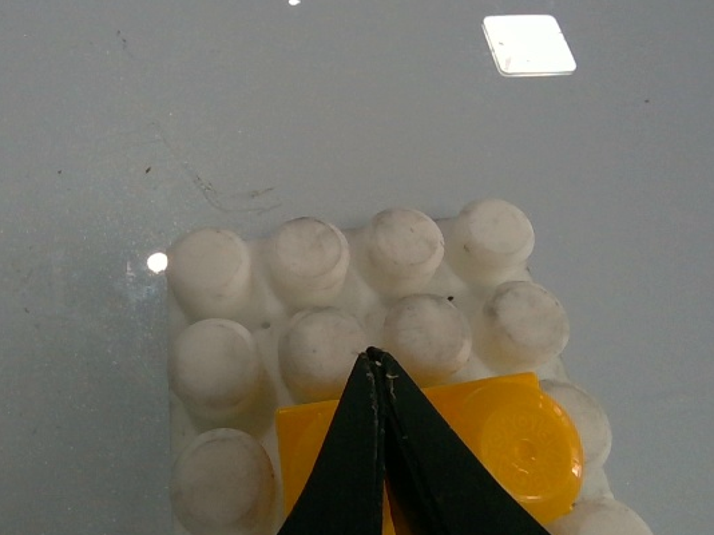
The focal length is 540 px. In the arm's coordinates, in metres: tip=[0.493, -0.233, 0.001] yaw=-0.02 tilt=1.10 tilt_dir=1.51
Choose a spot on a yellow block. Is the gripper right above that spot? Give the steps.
Yellow block: at (527, 440)
Where the gripper would land: (332, 408)
Gap right in the image ≈ 0.030 m
Gap up in the image ≈ -0.015 m
Image right, in the arm's axes = (cos(yaw), sin(yaw)) = (cos(-0.02), sin(-0.02)) = (1.000, -0.020)
Image up, in the arm's axes = (-sin(yaw), cos(yaw)) = (0.020, 1.000)
Move = gap right × image right + gap up × image up = 0.030 × (1.000, -0.020) + (-0.015) × (0.020, 1.000) = (0.030, -0.016) m
Target = tip + move = (0.493, -0.233) + (0.030, -0.016) = (0.523, -0.249) m
Distance to move = √(0.030² + (-0.016)²) = 0.034 m
Lined up (within 0.02 m)? 0.034 ≥ 0.02, so no
